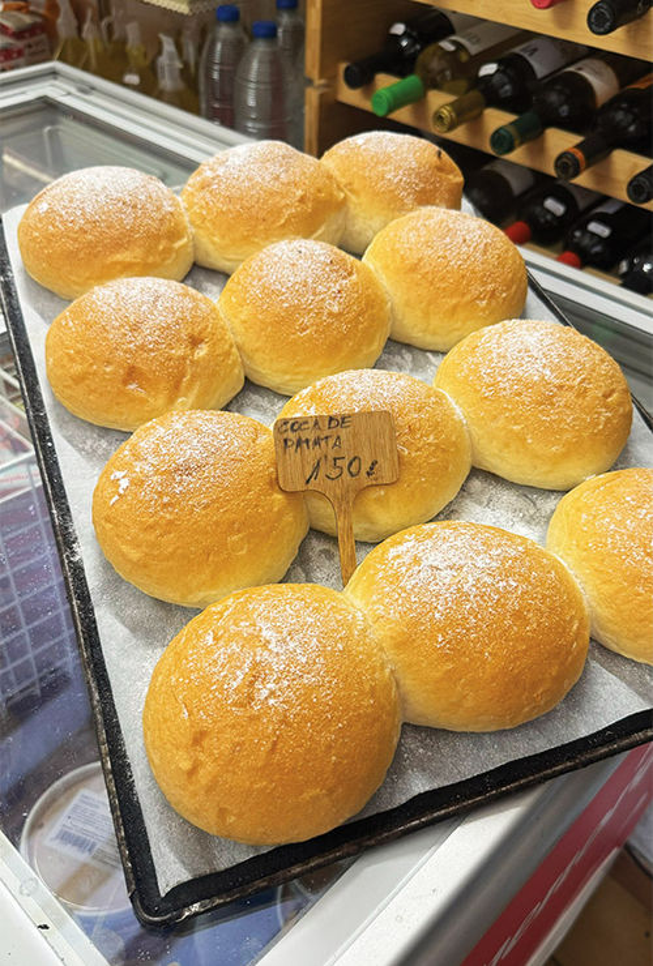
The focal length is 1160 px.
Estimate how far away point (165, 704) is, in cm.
75.9
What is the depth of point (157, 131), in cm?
127.2
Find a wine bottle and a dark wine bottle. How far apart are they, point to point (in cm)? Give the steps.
Wine bottle: at (448, 65), depth: about 132.5 cm
Dark wine bottle: at (570, 98), depth: about 123.2 cm
Difference in the image plane: about 13.7 cm
Depth difference = 132.5 - 123.2 = 9.3 cm
Total distance = sqrt(difference in the image plane^2 + depth difference^2) = sqrt(13.7^2 + 9.3^2) = 16.6 cm
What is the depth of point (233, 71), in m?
1.427
